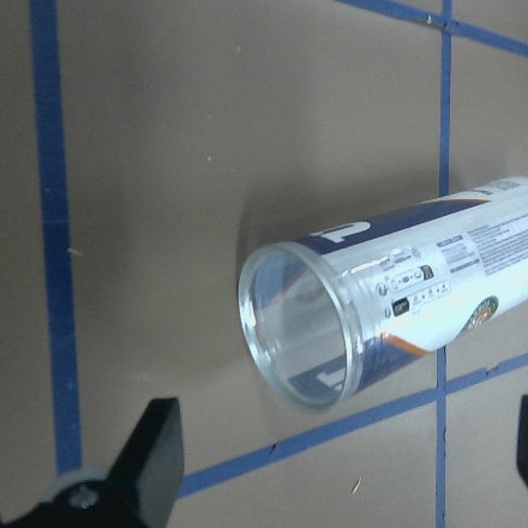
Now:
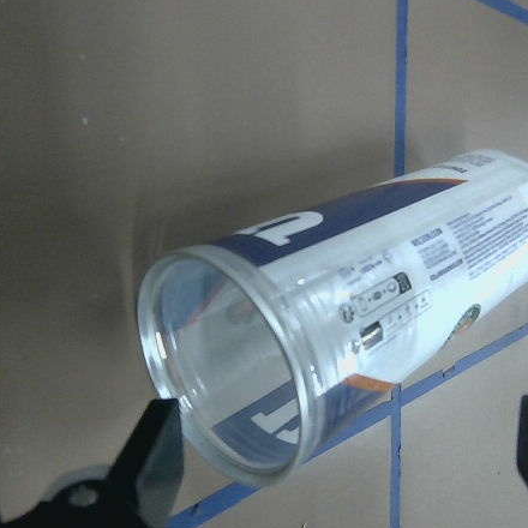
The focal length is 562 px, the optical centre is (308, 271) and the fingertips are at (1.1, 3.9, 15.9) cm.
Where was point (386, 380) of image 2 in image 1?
[412, 342]
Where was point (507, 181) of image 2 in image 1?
[526, 202]
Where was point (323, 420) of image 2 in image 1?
[362, 368]
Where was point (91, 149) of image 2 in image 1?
[212, 178]
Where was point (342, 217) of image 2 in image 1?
[385, 225]
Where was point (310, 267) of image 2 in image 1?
[358, 256]
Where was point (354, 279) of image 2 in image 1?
[389, 266]
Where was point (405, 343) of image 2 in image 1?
[428, 317]
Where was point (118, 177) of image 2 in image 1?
[228, 196]
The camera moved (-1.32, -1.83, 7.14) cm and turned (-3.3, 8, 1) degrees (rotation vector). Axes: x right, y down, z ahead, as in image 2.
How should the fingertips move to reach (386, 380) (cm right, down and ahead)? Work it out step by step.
Match in image 1: (412, 342)
Lens distortion: small
Without the rotation = (412, 342) rotated by (3.3, -8, -1) degrees = (333, 307)
Shift in y = 307 - 380 = -73 px
Pixels from centre = 307 - 271 = 36 px
Depth = (focal length * move down - pixels from centre * move ahead) / shift = (562 * (-1.83) - 36 * 7.14) / (-73) = (-1028.46 - 257.04) / (-73) = -1285.5 / (-73) = 17.6 cm
Right of the camera = (x - centre x) * depth / focal length = (386 - 308) * 17.6 / 562 = 2.4 cm
Down from the camera = (y - centre y) * depth / focal length = (380 - 271) * 17.6 / 562 = 3.4 cm
From the fingertips = (right, down, depth) - fingertips = (2.4, 3.4, 17.6) - (1.1, 3.9, 15.9) = (1.3, -0.5, 1.7) cm
Would the fingertips close on that exact spot? no
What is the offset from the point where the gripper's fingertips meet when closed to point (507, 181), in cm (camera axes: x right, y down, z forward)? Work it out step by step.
Match in image 1: (526, 202)
Lens distortion: small
Without the rotation = (526, 202) rotated by (3.3, -8, -1) degrees = (440, 169)
Shift in x = 440 - 507 = -67 px
Pixels from centre = 440 - 308 = 132 px
Depth = (focal length * move right - pixels from centre * move ahead) / shift = (562 * (-1.32) - 132 * 7.14) / (-67) = (-741.84 - 942.48) / (-67) = -1684.32 / (-67) = 25.1 cm
Right of the camera = (x - centre x) * depth / focal length = (507 - 308) * 25.1 / 562 = 8.9 cm
Down from the camera = (y - centre y) * depth / focal length = (181 - 271) * 25.1 / 562 = -4.0 cm
From the fingertips = (right, down, depth) - fingertips = (8.9, -4.0, 25.1) - (1.1, 3.9, 15.9) = (7.8, -7.9, 9.2) cm
Would the fingertips close on that exact spot? no
